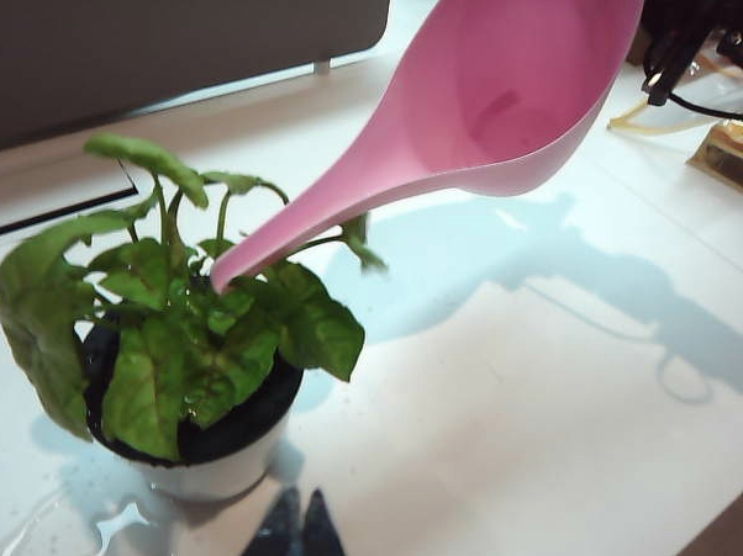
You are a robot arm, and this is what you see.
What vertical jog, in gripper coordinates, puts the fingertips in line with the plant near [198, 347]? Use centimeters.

Down 7.1 cm

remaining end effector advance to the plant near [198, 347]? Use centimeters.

14.8 cm

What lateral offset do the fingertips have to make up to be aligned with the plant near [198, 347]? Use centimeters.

Left 6.6 cm

